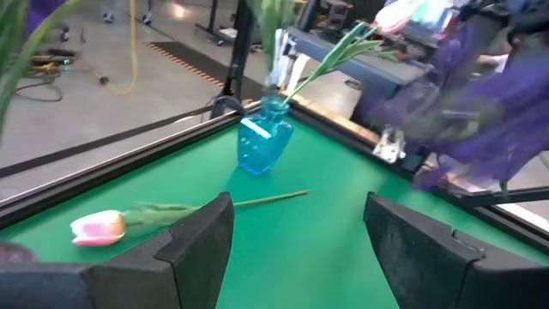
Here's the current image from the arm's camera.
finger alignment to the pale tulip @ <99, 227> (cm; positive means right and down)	[-19.2, 10.9]
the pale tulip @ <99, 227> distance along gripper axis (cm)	14.4
